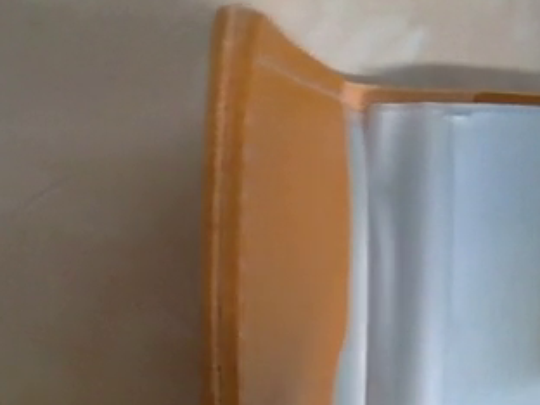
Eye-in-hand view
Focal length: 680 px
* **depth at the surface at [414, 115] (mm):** 123
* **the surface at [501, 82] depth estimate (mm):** 149
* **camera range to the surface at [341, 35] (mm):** 125
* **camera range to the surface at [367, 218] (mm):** 123
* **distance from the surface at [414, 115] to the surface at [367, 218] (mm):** 20
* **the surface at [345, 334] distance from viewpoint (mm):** 117
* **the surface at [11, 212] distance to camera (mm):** 95
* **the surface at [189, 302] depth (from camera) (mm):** 111
